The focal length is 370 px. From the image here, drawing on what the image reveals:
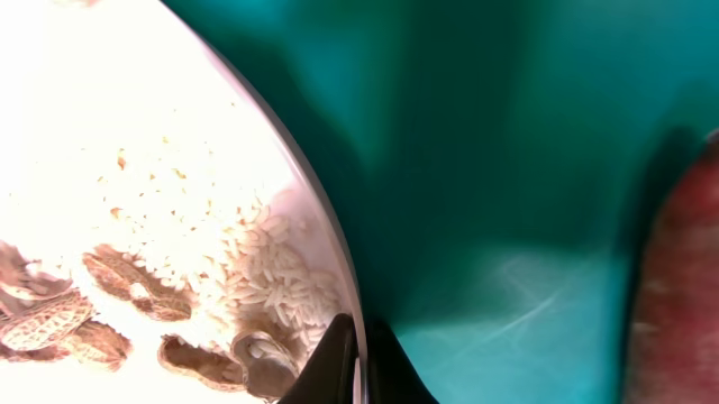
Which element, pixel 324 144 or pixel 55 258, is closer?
pixel 324 144

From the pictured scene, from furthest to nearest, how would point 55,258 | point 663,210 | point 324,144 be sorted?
point 55,258 → point 324,144 → point 663,210

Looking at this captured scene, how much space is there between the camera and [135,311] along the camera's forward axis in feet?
0.35

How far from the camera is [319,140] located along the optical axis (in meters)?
0.08

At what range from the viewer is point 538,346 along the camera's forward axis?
0.287ft

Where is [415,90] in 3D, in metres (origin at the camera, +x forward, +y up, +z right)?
(0.072, 0.022, 0.011)

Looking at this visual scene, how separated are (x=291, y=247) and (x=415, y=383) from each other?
0.04 metres

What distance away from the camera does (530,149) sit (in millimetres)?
70

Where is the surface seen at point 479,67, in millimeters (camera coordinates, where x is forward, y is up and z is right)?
(67, 25, 22)

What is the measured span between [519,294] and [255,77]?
0.250ft

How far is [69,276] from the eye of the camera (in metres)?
0.11

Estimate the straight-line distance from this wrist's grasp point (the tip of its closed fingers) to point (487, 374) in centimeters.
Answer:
3.6

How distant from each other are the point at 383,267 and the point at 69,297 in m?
0.10

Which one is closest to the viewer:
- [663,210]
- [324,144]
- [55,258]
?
[663,210]

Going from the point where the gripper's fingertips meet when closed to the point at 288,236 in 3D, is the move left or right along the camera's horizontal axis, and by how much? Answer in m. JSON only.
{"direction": "left", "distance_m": 0.017}

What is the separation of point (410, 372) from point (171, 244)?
72 mm

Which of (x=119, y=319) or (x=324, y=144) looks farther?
(x=119, y=319)

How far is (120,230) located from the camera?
101 millimetres

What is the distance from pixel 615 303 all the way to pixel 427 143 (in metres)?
0.05

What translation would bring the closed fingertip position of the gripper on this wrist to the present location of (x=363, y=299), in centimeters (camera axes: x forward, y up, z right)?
(0.1, 0.8, 0.2)

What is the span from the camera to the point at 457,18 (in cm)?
6.5

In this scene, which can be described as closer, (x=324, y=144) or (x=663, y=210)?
(x=663, y=210)

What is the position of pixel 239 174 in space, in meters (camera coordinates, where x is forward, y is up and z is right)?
(0.088, 0.007, -0.029)

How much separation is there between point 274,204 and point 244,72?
0.101 ft

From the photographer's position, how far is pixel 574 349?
0.09m

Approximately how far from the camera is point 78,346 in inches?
4.57

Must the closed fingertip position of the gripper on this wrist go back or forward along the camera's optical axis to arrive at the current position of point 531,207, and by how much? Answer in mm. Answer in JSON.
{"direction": "back", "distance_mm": 21}
